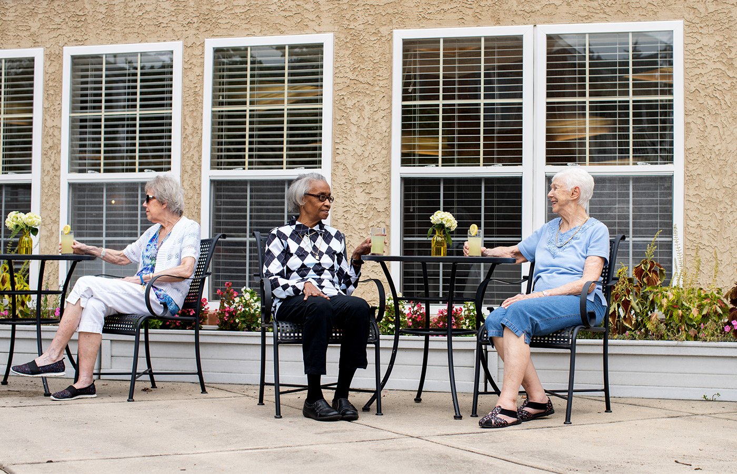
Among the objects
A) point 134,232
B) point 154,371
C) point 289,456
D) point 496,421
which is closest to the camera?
point 289,456

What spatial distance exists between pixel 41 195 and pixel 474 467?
4.47m

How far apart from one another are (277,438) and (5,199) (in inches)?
155

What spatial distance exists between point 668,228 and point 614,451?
102 inches

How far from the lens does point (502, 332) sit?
138 inches

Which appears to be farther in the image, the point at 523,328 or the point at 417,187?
the point at 417,187

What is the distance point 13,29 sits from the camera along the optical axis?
19.1ft

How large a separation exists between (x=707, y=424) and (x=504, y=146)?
95.2 inches

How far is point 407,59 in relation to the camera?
5316 mm

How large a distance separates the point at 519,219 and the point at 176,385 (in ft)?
8.40

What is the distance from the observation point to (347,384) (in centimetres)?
352

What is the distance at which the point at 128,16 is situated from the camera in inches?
223

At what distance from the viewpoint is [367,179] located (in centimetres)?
530

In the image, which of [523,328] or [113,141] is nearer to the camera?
[523,328]

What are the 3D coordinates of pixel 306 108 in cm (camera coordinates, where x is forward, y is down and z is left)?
(543, -95, 46)

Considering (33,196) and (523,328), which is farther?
(33,196)

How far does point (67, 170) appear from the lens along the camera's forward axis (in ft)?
18.6

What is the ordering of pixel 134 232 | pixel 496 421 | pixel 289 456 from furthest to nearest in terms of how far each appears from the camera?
1. pixel 134 232
2. pixel 496 421
3. pixel 289 456

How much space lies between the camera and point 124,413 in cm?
354

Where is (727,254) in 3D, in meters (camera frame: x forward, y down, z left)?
(4.90, 0.12, -2.40)

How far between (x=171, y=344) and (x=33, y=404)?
1.03 meters

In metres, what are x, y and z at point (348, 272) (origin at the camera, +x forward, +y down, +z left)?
(3.86, 0.19, 0.10)

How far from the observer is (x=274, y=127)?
5.48 meters
